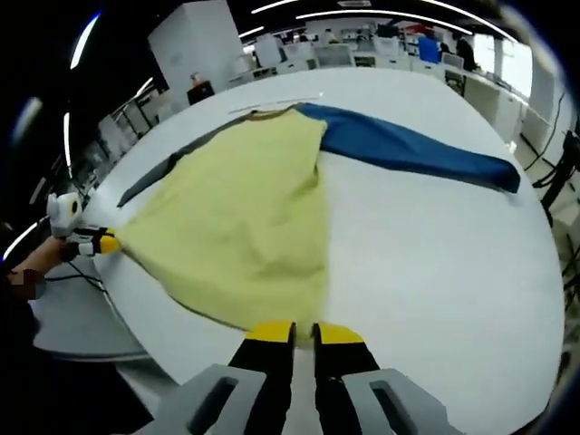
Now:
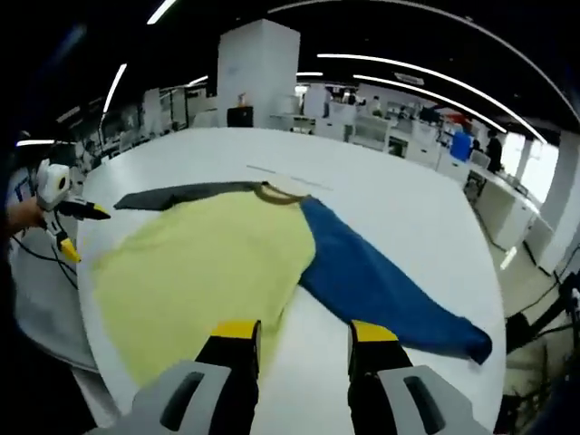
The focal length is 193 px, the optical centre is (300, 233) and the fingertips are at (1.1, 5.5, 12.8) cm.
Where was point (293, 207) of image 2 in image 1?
[288, 113]
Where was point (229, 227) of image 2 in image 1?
[237, 146]
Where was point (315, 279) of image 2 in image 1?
[335, 142]
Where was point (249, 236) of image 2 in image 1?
[258, 144]
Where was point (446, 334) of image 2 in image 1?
[473, 166]
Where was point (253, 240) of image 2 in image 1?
[263, 143]
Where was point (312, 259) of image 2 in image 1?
[325, 133]
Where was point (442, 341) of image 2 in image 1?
[472, 171]
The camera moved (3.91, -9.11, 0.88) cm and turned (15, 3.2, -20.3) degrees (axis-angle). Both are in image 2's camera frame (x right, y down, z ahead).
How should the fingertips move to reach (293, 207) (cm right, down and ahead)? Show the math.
Match in image 1: (288, 113)
Lens distortion: too large to triangulate
Depth by eye ≈ 36.5 cm
Right of the camera = (x − centre x) × depth ÷ focal length = (293 − 300) × 36.5 ÷ 193 = -1.3 cm
Down from the camera = (y − centre y) × depth ÷ focal length = (207 − 233) × 36.5 ÷ 193 = -4.9 cm
From the fingertips = (right, down, depth) − fingertips = (-1.3, -4.9, 36.5) − (1.1, 5.5, 12.8) = (-2.4, -10.4, 23.7) cm
Would the fingertips close on that exact spot? no
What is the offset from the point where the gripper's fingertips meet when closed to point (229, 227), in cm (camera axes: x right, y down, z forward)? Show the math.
Match in image 1: (237, 146)
Lens distortion: too large to triangulate
Depth by eye ≈ 31.2 cm
Right of the camera ≈ -12.1 cm
Down from the camera ≈ -1.1 cm
From the fingertips = (right, down, depth) − fingertips = (-12.1, -1.1, 31.2) − (1.1, 5.5, 12.8) = (-13.2, -6.6, 18.4) cm
Would the fingertips close on that exact spot? no
